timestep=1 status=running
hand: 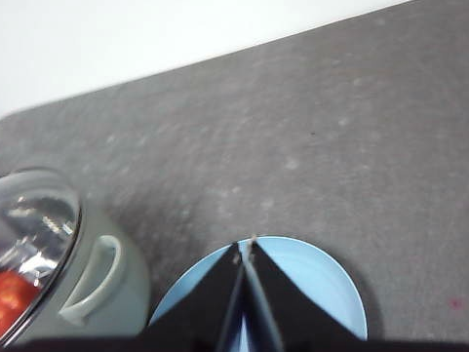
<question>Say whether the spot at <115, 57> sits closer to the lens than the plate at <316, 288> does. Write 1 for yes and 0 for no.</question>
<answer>0</answer>
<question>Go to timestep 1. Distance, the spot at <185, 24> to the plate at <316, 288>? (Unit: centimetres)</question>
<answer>57.4</answer>
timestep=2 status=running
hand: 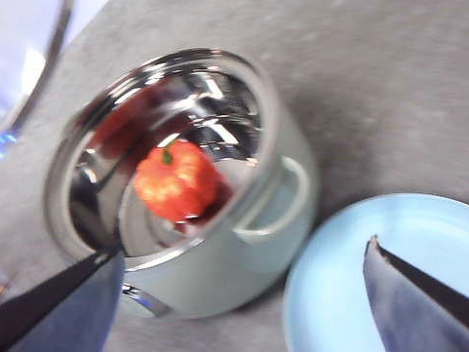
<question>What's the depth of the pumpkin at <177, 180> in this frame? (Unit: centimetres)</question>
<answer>40.1</answer>
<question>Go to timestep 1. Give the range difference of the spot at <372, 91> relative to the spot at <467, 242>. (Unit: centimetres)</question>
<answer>19.2</answer>
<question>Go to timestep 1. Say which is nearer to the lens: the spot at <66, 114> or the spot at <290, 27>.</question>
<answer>spot at <290, 27></answer>
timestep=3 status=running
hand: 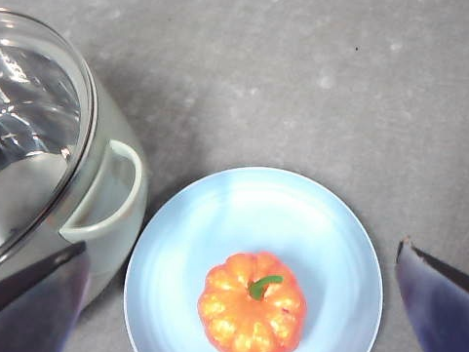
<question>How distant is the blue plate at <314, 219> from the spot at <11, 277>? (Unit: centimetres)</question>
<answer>30.1</answer>
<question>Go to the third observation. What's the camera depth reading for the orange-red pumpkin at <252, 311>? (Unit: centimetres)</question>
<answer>30.0</answer>
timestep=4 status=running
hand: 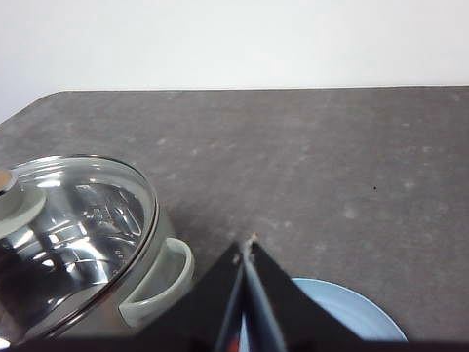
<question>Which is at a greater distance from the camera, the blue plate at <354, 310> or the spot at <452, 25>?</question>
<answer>spot at <452, 25></answer>
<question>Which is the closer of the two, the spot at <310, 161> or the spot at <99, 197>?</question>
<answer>spot at <99, 197></answer>
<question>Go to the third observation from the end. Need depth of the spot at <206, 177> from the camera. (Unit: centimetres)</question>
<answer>41.2</answer>
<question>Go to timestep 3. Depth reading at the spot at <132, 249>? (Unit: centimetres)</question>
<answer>37.3</answer>
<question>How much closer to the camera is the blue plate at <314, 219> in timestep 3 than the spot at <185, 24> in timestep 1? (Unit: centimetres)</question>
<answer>41.7</answer>
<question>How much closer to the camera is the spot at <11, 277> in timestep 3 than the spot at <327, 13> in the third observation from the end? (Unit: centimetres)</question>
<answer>48.8</answer>
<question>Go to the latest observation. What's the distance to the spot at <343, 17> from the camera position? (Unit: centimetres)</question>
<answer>71.8</answer>
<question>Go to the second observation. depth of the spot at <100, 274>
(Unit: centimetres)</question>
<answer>10.9</answer>
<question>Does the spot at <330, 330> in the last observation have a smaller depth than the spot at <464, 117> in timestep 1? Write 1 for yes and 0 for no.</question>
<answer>1</answer>
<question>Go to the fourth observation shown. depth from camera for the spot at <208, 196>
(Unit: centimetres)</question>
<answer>60.5</answer>
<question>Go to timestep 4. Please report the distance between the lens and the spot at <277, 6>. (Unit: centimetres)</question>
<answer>74.7</answer>
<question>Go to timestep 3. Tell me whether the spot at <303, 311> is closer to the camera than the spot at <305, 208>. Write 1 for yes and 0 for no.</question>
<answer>1</answer>
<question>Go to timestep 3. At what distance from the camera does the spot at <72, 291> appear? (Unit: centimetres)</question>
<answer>11.6</answer>
